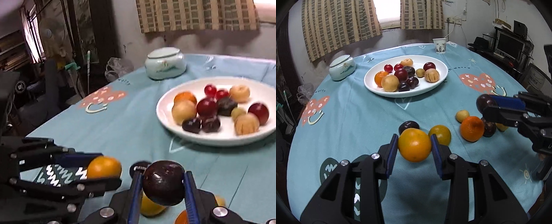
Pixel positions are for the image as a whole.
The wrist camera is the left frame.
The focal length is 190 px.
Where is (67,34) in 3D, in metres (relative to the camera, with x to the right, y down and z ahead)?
(-0.841, -0.921, 1.936)

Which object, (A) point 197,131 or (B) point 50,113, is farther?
(B) point 50,113

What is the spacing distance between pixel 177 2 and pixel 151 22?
26.3cm

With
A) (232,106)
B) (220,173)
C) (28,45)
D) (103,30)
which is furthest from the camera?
(28,45)

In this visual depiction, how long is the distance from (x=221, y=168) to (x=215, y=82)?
262 mm

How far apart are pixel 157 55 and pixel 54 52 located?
7.616ft

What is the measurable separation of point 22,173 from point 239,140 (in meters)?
0.41

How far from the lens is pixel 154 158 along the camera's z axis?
277 mm

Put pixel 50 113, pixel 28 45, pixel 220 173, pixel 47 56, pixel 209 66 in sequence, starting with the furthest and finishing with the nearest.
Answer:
pixel 28 45 → pixel 47 56 → pixel 50 113 → pixel 209 66 → pixel 220 173

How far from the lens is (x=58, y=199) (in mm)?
130

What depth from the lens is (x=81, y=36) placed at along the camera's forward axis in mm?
1776

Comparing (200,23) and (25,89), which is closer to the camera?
(200,23)

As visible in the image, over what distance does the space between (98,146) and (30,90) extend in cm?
370.3

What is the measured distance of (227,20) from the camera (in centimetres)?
88.9

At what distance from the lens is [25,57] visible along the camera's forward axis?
3.89 metres

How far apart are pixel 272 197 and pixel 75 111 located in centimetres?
50.6

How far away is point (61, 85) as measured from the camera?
9.982 ft

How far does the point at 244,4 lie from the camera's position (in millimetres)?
788

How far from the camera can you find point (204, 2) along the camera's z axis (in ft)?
3.05

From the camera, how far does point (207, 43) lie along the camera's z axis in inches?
45.33

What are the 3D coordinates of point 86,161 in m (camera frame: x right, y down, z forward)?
(-0.060, 0.056, 0.202)

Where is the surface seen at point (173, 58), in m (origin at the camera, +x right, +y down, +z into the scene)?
(0.107, -0.168, 0.553)

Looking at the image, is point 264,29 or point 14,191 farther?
point 264,29
